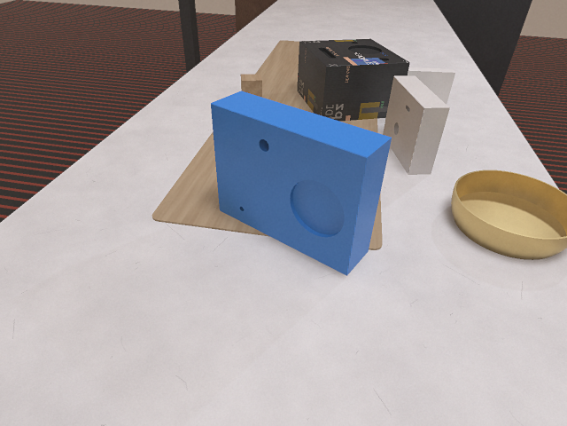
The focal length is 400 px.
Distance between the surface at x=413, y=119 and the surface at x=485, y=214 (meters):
0.12
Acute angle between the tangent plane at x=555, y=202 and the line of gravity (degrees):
8
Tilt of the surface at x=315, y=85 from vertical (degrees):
0
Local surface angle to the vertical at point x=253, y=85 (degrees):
2
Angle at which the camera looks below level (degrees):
37
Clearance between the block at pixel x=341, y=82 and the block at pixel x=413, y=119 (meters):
0.05
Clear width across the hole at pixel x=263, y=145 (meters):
0.01
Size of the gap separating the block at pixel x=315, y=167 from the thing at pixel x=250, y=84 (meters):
0.25
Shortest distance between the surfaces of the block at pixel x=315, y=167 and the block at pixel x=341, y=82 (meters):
0.20
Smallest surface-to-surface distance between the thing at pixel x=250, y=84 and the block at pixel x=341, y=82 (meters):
0.06
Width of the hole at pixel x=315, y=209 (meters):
0.05
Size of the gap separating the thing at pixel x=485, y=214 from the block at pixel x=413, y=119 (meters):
0.05
